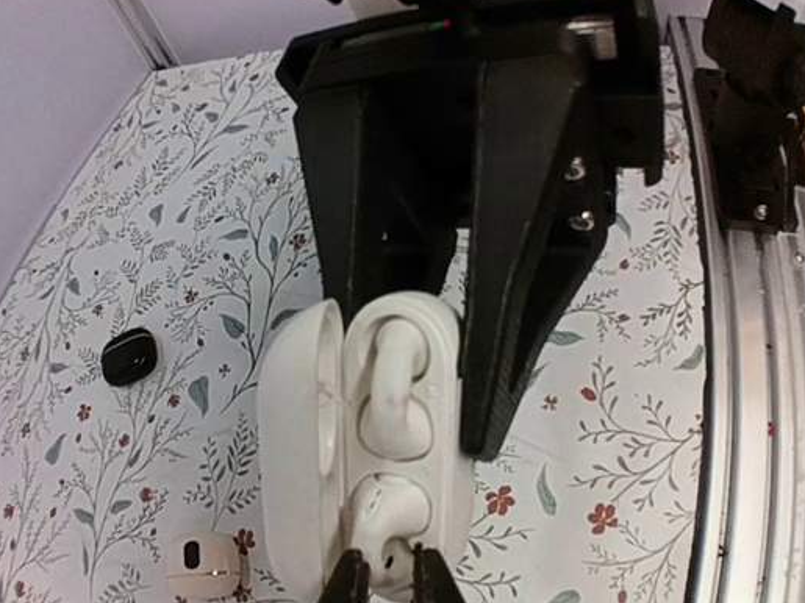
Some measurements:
Question: Forward gap along the tool axis between gripper tips and the small black case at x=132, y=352 (cm)? Leave out the unit.
Answer: 27.9

Question: What side-to-side motion aligns the claw with the small black case (cm)? Leave out the unit. Use signs: + is right.
Answer: -21.1

